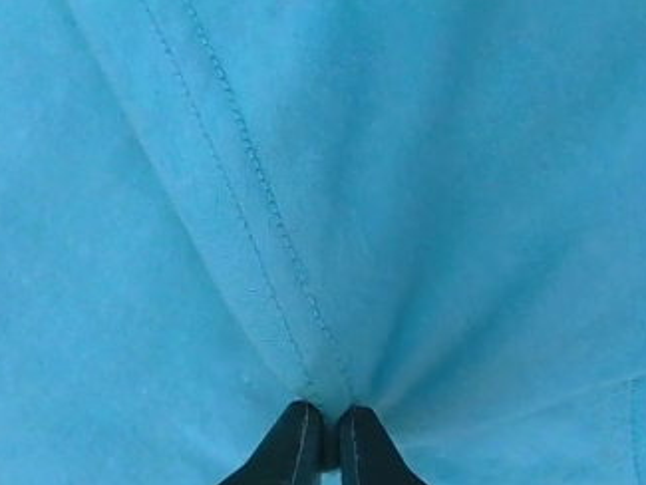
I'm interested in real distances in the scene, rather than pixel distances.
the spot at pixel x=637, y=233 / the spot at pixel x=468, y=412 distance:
0.05 meters
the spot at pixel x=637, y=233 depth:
0.15 meters
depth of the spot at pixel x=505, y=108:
0.15 meters
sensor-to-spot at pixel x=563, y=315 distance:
0.15 meters
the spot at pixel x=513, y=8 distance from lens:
0.14 meters
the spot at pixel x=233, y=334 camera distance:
0.16 meters
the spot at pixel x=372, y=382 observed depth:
0.16 meters
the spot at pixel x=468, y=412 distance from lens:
0.16 meters
